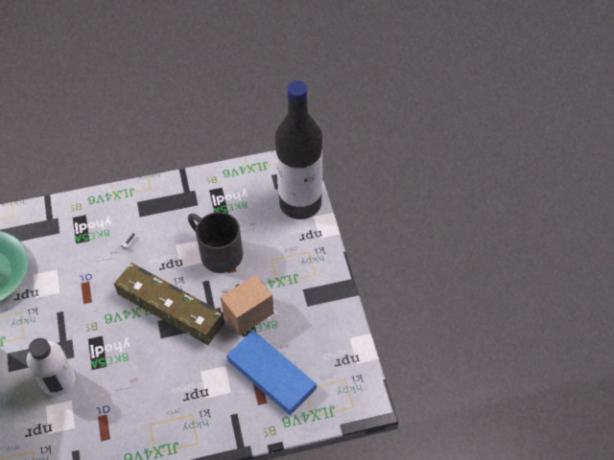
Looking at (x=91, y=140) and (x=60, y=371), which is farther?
(x=91, y=140)

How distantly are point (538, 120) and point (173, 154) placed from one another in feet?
3.666

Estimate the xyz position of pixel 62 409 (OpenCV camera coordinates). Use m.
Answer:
(-0.379, 0.279, 1.462)

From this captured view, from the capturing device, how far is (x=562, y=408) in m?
2.372

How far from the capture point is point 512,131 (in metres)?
2.859

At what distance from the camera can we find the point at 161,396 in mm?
1473

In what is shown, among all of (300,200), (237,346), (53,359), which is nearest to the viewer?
(53,359)

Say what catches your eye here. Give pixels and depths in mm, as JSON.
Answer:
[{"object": "bottle", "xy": [298, 157], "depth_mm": 1501}]

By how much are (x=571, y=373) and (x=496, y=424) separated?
24.8 cm

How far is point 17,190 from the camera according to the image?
276.1 centimetres

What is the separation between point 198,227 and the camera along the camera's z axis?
1552 millimetres

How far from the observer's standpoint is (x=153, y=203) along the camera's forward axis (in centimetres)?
167.3

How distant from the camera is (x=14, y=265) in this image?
1596 millimetres

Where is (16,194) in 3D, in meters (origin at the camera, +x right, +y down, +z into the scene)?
(-0.849, -0.105, 2.754)

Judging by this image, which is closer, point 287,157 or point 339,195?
point 287,157

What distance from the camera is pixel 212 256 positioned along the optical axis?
154.9 cm

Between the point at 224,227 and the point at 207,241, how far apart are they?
4.2cm

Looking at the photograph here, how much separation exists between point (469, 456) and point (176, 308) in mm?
1089
